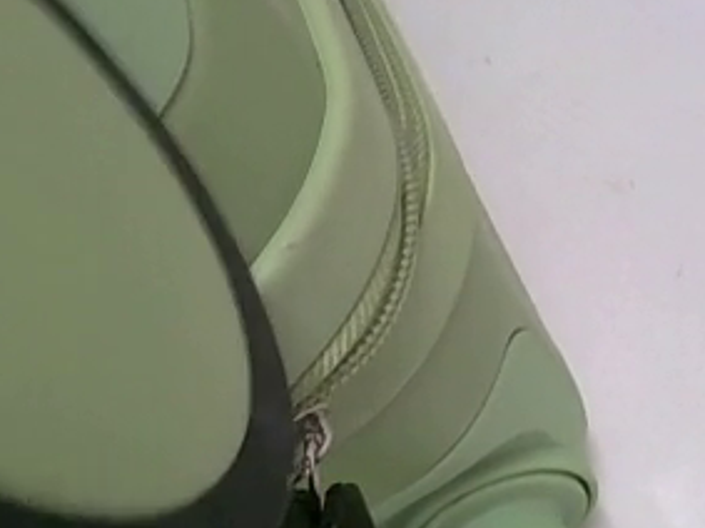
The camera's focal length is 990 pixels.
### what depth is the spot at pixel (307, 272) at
12.9 centimetres

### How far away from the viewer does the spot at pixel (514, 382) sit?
17.3 centimetres

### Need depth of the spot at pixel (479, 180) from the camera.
31.0 centimetres

